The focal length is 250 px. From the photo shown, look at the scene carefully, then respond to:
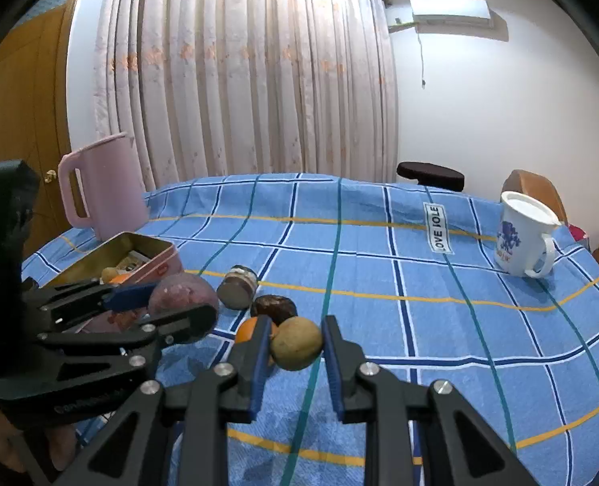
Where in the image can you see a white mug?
(524, 238)

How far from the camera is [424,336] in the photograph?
17.9cm

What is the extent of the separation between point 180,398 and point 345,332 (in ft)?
0.52

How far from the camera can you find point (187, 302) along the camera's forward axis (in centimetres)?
13.5

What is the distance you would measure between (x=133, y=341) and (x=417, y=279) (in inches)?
10.55

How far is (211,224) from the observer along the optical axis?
1.359ft

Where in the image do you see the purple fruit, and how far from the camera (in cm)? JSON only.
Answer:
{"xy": [181, 298], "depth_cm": 13.4}

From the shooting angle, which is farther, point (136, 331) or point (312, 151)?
point (312, 151)

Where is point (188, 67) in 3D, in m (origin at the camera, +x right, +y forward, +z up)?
(-0.506, 0.845, 0.837)

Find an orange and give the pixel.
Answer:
(248, 330)

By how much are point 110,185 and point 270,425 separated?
500mm

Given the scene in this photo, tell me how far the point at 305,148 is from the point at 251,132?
0.40 metres

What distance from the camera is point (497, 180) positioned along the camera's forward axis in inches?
68.40

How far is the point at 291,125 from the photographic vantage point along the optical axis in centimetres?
136.4

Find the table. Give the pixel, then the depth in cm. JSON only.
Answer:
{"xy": [382, 276], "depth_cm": 26.3}

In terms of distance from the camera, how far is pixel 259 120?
49.98 inches

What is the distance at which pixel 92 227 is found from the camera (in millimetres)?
393

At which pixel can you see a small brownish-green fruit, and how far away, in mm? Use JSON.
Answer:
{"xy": [296, 343], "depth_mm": 101}

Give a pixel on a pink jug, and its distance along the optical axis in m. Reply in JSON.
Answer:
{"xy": [101, 188], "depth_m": 0.366}

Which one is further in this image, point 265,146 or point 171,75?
point 265,146

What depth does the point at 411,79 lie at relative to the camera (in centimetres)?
189.5

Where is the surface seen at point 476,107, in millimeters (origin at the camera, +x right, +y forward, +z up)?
(1674, 1603, 1325)

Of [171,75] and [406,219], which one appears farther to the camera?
[171,75]
